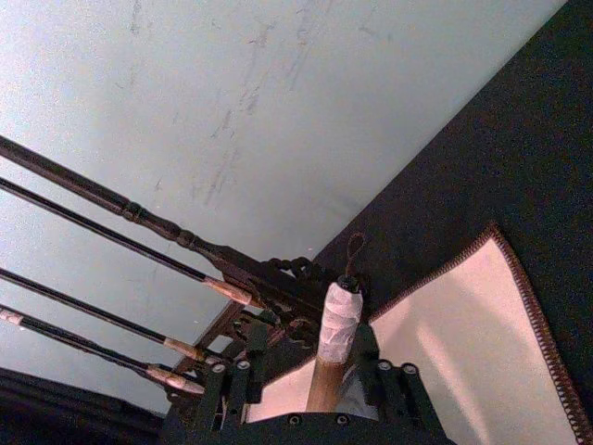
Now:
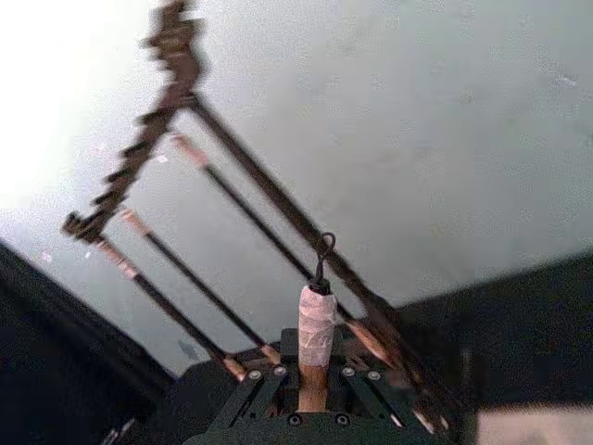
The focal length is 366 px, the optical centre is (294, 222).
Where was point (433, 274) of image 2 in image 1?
[323, 218]
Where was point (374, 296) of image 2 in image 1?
[217, 247]
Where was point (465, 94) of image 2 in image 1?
[256, 35]
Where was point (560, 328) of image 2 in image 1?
[416, 219]
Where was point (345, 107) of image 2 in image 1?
[164, 87]
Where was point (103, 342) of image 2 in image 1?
[76, 410]
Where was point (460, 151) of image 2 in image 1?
[281, 91]
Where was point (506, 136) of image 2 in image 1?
[310, 62]
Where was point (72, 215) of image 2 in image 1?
out of view
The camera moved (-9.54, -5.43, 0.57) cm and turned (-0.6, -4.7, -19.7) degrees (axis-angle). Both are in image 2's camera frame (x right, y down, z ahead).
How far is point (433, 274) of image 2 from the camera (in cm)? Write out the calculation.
In image 1: (323, 218)
Lens distortion: small
Corrected for the turn = (323, 218) rotated by (0.6, 4.7, 19.7) degrees = (353, 229)
Disparity in x = 353 - 433 = -80 px
Pixels from centre = 353 - 294 = 59 px
Depth = (focal length * move right - pixels from centre * move ahead) / disparity = (366 * (-9.54) - 59 * 0.57) / (-80) = (-3491.64 - 33.63) / (-80) = -3525.27 / (-80) = 44.1 cm
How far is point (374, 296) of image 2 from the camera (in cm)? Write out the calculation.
In image 1: (217, 247)
Lens distortion: small
Corrected for the turn = (217, 247) rotated by (0.6, 4.7, 19.7) degrees = (244, 221)
Disparity in x = 244 - 374 = -130 px
Pixels from centre = 244 - 294 = -50 px
Depth = (focal length * move right - pixels from centre * move ahead) / disparity = (366 * (-9.54) - (-50) * 0.57) / (-130) = (-3491.64 - (-28.5)) / (-130) = -3463.14 / (-130) = 26.6 cm
